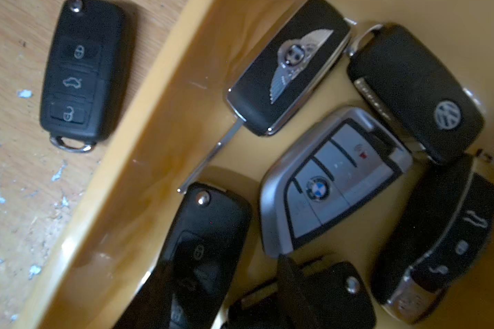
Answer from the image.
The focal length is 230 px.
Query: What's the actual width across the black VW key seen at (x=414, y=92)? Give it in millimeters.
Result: Something like 33 mm.
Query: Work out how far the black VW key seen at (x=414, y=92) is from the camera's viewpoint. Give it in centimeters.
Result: 10.5 cm.
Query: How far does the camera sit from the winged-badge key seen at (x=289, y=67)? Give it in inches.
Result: Roughly 4.0 in.
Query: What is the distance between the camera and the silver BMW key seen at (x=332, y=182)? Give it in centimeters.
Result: Approximately 10.4 cm.
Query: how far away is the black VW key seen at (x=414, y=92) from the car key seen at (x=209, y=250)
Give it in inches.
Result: ~4.4 in
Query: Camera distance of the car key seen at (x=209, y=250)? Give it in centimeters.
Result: The camera is 10.1 cm from the car key seen at (x=209, y=250).
